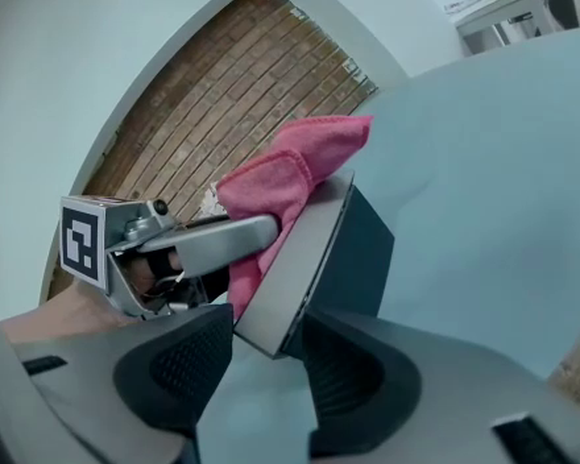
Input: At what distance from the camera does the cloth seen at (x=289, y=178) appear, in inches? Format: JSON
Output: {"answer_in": 5.0}
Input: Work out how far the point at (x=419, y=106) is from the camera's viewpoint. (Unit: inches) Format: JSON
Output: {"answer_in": 12.8}
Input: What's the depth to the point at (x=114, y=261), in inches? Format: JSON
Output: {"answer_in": 4.2}
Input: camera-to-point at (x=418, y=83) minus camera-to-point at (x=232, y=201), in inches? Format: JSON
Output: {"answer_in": 10.0}
